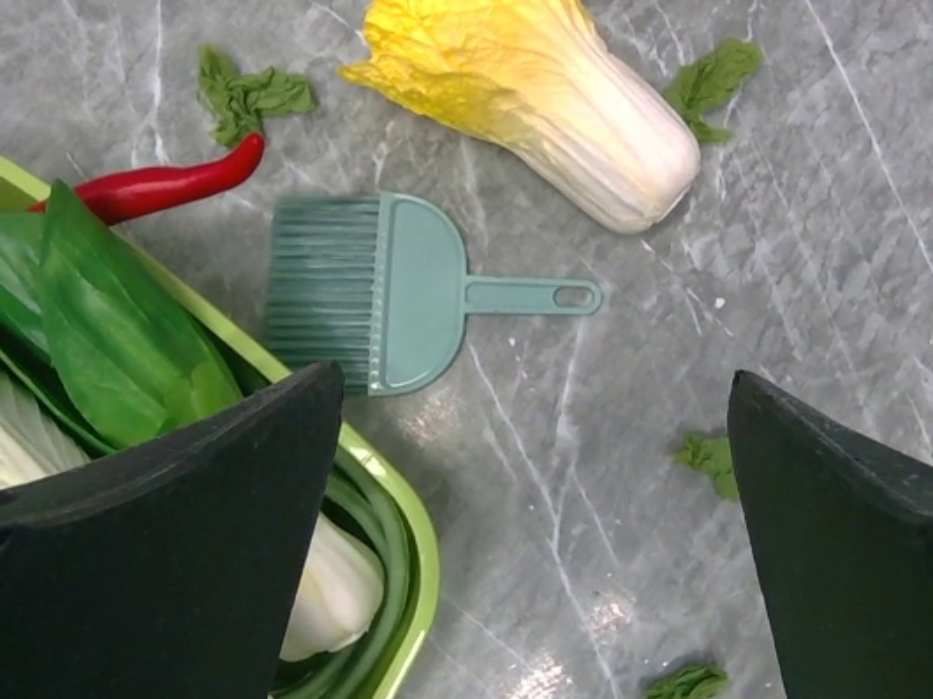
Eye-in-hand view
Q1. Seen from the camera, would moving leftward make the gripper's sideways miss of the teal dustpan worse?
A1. no

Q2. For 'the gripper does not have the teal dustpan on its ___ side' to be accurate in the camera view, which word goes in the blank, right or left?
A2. right

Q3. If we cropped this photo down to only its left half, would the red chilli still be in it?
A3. yes

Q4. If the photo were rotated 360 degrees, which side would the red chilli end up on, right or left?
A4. left

